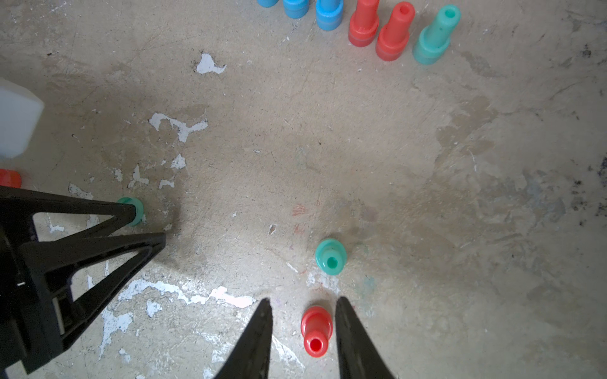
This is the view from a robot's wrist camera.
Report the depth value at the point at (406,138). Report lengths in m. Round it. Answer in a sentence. I'd estimate 0.19 m.
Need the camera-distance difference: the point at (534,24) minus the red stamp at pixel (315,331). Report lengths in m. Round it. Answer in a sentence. The point at (534,24) sits 0.04 m further back.
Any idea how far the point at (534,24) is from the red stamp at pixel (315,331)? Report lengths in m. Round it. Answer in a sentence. It comes to 0.32 m.
